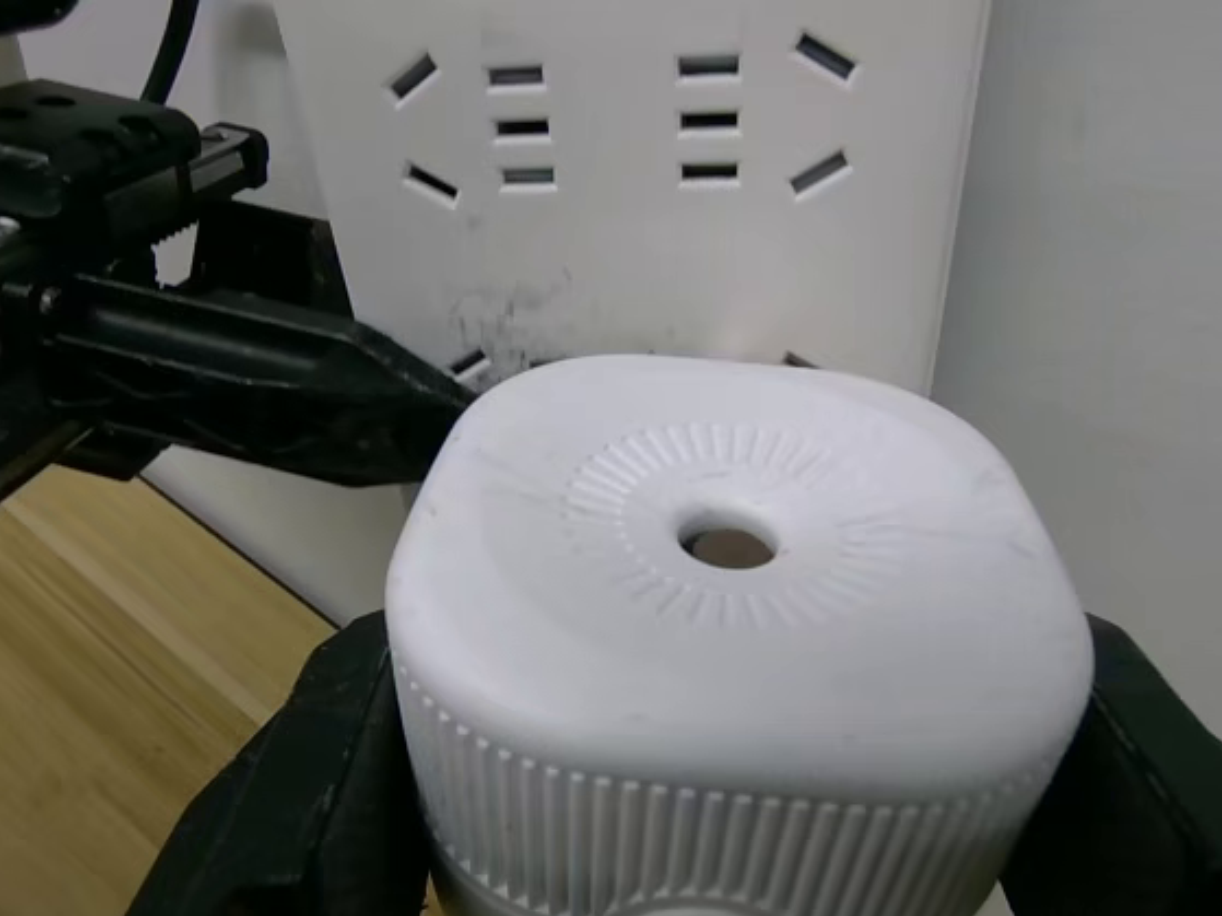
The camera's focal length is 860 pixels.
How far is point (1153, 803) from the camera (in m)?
0.063
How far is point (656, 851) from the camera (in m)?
0.061
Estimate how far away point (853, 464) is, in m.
0.084
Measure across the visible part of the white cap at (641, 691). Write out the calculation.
Physical size ~ 5.2 cm
Edge pixels: (395, 671), (1071, 728)
Size in the image = sqrt((1071 - 395)**2 + (728 - 671)**2) = 678 px
